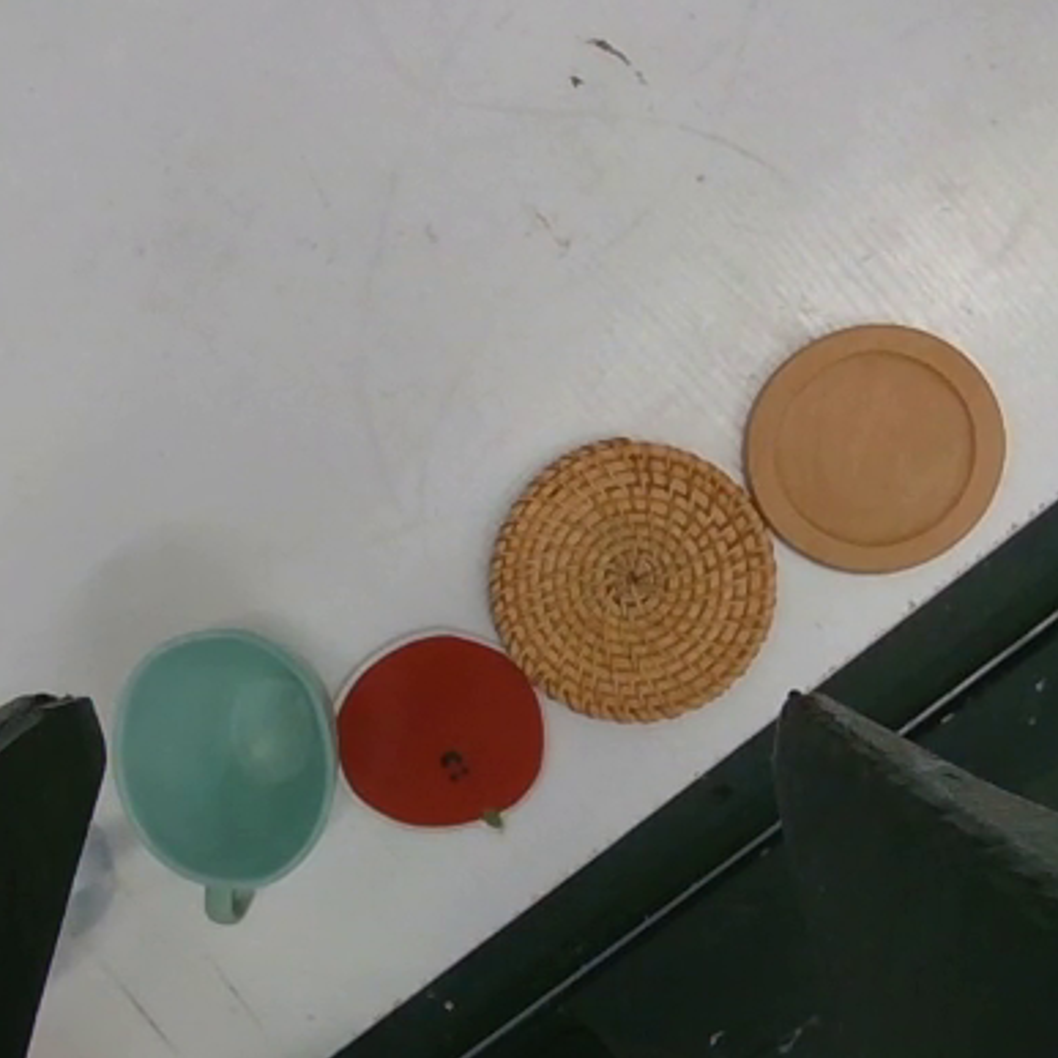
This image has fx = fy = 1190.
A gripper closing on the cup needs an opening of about 9 cm.
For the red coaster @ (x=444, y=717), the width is 8 cm.
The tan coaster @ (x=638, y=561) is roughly 11 cm across.
